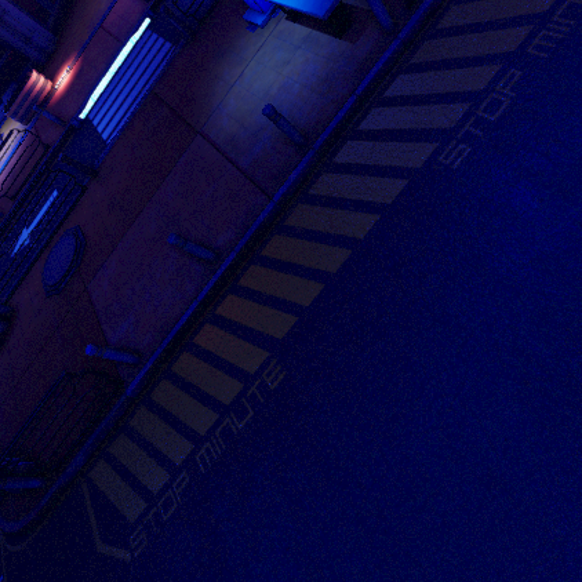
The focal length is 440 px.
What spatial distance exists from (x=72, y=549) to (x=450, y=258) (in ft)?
30.1

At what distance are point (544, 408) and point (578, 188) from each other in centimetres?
280

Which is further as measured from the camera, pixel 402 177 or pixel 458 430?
pixel 402 177

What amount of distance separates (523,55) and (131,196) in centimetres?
980

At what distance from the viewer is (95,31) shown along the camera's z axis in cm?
1903

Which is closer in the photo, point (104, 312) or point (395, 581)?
point (395, 581)

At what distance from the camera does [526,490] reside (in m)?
4.64

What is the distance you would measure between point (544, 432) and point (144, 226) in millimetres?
9758

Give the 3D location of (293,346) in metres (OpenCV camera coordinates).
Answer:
(0.07, 0.92, 7.38)

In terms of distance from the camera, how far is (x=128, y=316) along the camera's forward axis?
10440 mm

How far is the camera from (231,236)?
9.05 metres

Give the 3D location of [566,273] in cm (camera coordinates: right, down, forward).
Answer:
(335, -21, 503)

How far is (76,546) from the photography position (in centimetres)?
926

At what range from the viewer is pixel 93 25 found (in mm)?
19592

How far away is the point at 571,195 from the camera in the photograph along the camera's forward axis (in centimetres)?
526

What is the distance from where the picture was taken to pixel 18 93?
65.3 feet

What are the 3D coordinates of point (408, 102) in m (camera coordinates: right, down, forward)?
(2.08, -3.28, 7.46)

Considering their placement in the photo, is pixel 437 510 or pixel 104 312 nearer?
pixel 437 510

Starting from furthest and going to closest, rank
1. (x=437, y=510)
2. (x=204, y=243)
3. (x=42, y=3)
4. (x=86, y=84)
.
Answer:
(x=42, y=3), (x=86, y=84), (x=204, y=243), (x=437, y=510)

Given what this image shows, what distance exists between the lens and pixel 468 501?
4.99 metres

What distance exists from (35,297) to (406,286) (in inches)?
469

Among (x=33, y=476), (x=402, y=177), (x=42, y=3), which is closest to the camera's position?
(x=402, y=177)

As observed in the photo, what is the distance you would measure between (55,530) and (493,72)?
12089mm
